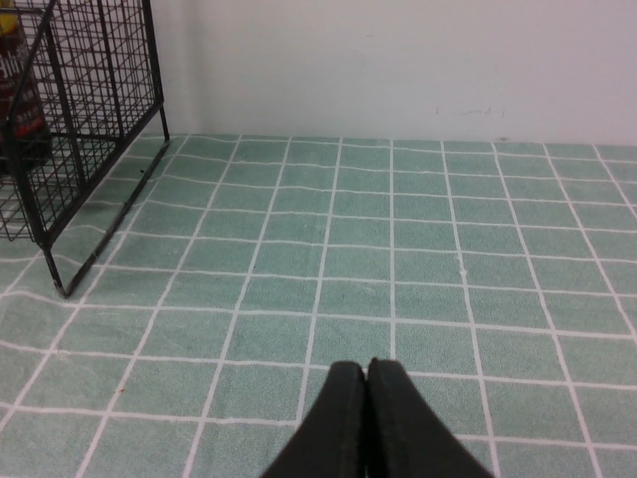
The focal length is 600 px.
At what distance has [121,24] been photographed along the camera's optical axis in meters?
0.52

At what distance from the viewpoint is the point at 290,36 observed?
1.797ft

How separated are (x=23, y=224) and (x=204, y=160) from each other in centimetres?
16.2

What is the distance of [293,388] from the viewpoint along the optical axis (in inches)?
13.07

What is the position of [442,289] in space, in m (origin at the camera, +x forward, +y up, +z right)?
(0.402, -0.034, 0.084)

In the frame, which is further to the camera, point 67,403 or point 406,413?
point 67,403

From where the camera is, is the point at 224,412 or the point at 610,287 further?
the point at 610,287

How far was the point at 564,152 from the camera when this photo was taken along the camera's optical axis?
1.866ft

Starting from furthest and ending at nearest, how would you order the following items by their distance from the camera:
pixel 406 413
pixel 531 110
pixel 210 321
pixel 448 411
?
pixel 531 110, pixel 210 321, pixel 448 411, pixel 406 413

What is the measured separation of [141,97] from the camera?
1.815 ft

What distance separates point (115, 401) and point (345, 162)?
31.2 cm

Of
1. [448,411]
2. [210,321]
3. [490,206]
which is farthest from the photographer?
[490,206]

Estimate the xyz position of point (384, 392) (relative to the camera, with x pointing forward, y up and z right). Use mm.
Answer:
(98, -25, 11)

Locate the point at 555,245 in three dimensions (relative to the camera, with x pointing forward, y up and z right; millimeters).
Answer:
(445, -5, 178)

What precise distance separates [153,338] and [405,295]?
0.16 meters

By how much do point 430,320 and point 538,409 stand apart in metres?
0.09

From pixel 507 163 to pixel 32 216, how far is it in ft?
1.30

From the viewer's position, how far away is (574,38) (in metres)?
0.53

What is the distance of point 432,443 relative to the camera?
8.2 cm

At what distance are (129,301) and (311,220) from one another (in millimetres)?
152

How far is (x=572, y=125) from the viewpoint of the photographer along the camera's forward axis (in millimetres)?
572

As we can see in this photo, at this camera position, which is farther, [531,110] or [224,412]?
[531,110]

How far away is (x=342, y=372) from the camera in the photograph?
4.26 inches
